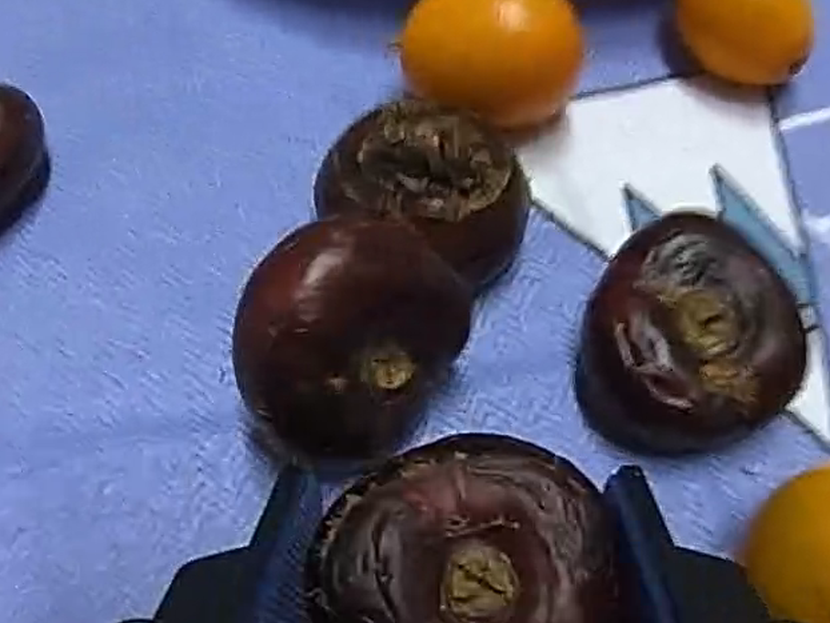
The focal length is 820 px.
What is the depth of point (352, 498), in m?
0.110
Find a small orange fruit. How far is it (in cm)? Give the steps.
Location: (495, 46)
Edges: (411, 11), (579, 74)
Span in the image = √((579 − 411)² + (74 − 11)²) = 179 px
True span ≈ 3.9 cm
Depth = focal length × true span / span in the image = 820 × 3.9 / 179 = 17.9 cm
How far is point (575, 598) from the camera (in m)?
0.102
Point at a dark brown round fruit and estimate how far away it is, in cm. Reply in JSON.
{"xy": [458, 568], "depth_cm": 10.3}
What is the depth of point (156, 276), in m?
0.162
